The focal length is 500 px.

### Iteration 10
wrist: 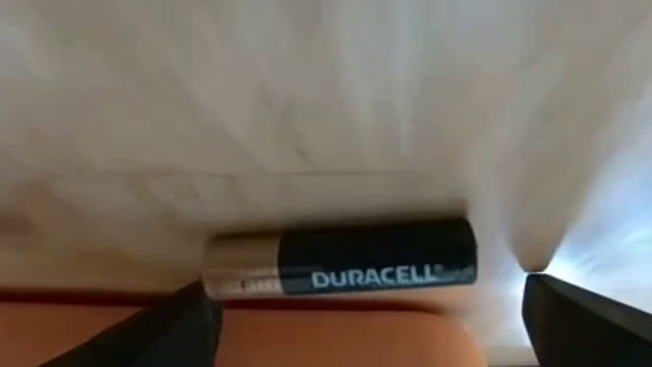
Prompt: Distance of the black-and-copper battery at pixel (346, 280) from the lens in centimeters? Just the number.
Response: 8.5

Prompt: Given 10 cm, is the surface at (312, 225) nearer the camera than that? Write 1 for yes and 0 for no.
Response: 1

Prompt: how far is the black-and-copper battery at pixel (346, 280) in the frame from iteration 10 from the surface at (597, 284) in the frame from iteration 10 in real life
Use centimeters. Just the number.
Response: 6.9

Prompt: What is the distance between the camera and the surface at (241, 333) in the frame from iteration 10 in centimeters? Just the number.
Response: 12.6


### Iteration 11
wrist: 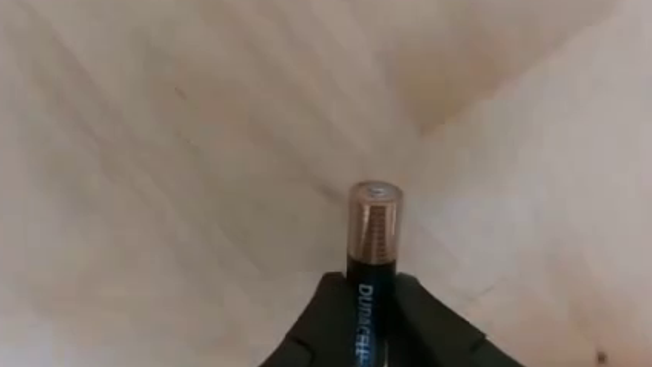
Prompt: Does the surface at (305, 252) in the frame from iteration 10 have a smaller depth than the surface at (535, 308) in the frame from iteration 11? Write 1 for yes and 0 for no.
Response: 1

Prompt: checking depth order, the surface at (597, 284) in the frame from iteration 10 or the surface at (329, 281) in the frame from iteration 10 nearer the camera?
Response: surface at (329, 281) in the frame from iteration 10

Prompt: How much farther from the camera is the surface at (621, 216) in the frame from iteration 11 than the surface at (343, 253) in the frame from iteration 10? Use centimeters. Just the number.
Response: 3.1

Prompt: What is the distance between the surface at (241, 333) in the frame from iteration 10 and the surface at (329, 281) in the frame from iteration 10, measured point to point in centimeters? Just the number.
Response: 5.2

